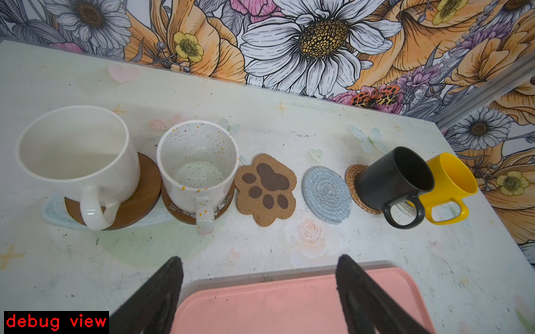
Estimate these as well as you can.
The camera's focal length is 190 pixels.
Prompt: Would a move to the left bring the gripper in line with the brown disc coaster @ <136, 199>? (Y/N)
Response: Y

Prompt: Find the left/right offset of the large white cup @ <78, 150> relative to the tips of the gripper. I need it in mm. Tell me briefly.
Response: It's 208 millimeters left.

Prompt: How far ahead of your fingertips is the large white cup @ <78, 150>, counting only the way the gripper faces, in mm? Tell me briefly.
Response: Looks like 140 millimeters.

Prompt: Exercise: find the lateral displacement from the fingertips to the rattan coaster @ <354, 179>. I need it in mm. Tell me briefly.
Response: It's 205 millimeters right.

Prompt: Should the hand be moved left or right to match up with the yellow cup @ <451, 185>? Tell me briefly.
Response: Right, I think.

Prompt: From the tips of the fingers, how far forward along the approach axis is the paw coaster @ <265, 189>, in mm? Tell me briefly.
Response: I'd say 211 millimeters.

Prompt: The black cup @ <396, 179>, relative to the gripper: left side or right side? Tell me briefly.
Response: I'm going with right.

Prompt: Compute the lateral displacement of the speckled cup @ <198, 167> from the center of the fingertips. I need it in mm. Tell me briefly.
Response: Roughly 95 millimeters left.

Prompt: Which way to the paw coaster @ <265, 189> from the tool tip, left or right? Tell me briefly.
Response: Right, I think.

